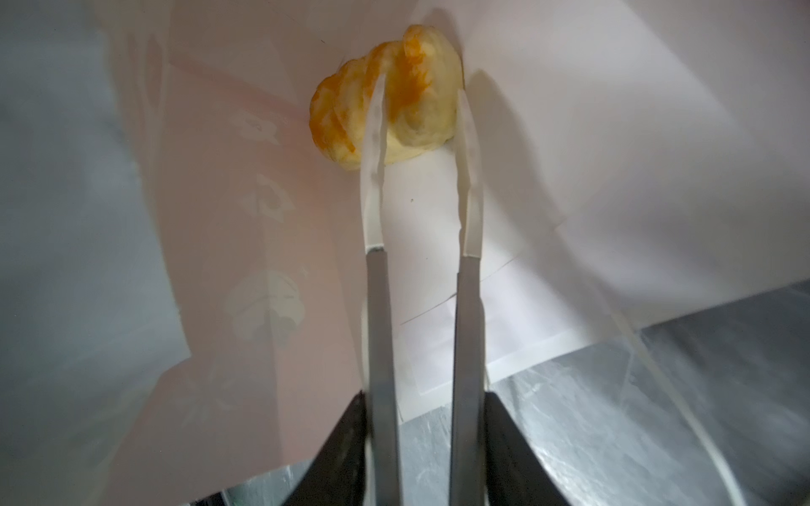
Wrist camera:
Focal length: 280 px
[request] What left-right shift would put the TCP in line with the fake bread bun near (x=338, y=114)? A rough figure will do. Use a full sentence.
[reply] The left-right offset of the fake bread bun near (x=338, y=114) with respect to the end effector is 48 mm to the left.
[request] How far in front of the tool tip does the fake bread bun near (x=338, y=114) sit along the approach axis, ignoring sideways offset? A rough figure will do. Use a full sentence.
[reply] Looking down the gripper's axis, the fingertips are behind the fake bread bun near (x=338, y=114) by 120 mm.
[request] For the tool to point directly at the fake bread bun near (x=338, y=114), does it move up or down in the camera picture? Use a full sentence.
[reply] To face the fake bread bun near (x=338, y=114) head-on, the arm should shift in its camera frame up.
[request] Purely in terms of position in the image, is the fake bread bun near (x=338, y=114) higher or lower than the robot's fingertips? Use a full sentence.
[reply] The fake bread bun near (x=338, y=114) is higher in the image.
